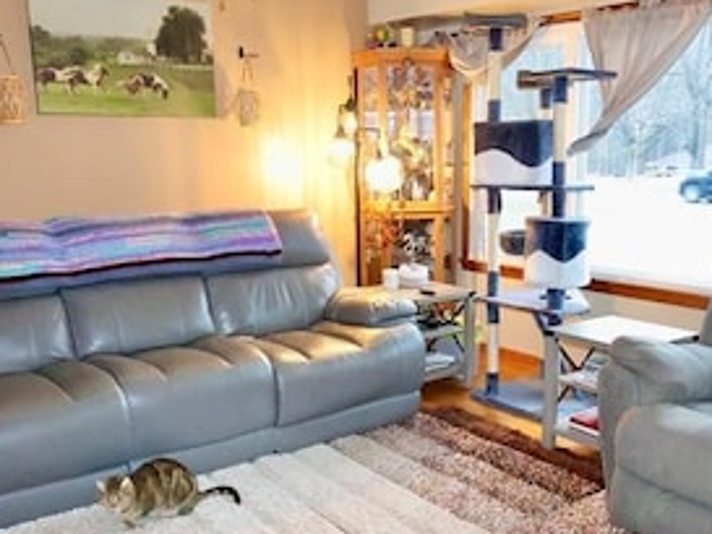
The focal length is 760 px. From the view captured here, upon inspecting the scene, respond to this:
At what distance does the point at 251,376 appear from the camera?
3092mm

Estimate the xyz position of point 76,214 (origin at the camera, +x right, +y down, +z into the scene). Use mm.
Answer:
(-1393, -256, 4023)

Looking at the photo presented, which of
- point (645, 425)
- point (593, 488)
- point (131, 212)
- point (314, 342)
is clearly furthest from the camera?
point (131, 212)

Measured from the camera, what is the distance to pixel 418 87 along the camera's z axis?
455 cm

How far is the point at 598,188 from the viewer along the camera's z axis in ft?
13.8

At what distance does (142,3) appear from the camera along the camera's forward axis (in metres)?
4.12

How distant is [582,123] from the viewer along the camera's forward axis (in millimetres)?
4294

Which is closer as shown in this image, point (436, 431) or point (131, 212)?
point (436, 431)

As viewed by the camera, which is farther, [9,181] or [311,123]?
[311,123]

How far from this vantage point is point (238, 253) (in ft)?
12.5

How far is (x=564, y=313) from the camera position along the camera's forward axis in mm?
3400

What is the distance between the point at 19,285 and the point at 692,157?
3195mm

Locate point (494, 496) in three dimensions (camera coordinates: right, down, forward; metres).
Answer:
(0.52, 0.86, 2.77)

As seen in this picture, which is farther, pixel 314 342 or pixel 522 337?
pixel 522 337

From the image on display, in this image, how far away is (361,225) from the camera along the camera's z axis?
478 cm

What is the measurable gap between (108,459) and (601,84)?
2959mm

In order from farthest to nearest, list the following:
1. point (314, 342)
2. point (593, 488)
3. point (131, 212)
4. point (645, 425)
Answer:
1. point (131, 212)
2. point (314, 342)
3. point (593, 488)
4. point (645, 425)

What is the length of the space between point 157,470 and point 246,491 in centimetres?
37

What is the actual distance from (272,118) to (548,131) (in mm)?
1824

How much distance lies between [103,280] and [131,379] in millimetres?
748

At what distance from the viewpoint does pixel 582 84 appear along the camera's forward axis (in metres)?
4.27

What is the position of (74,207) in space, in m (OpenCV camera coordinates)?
(-1.42, -0.30, 4.07)

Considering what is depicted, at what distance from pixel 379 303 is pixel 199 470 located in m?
1.14
